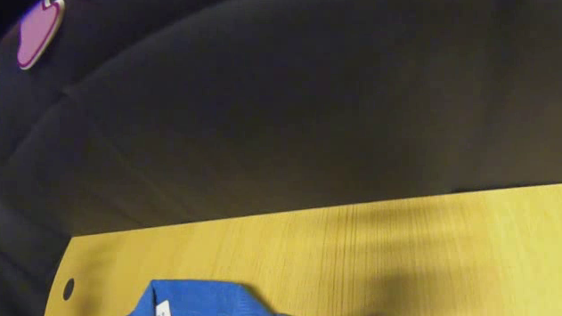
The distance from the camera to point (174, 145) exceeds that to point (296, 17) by 11cm.
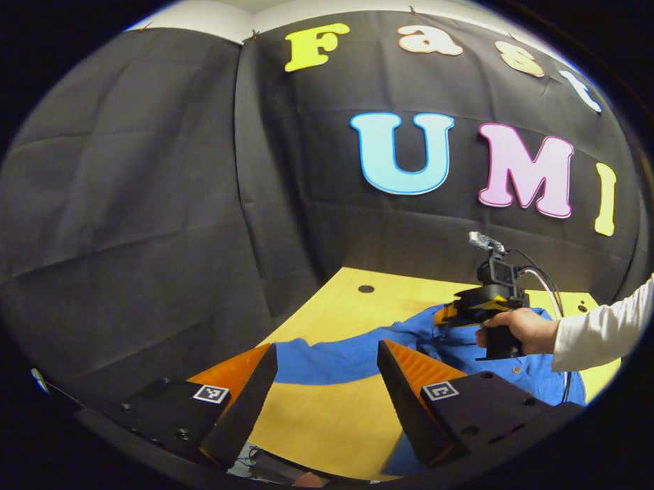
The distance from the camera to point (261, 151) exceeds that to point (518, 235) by 25cm.
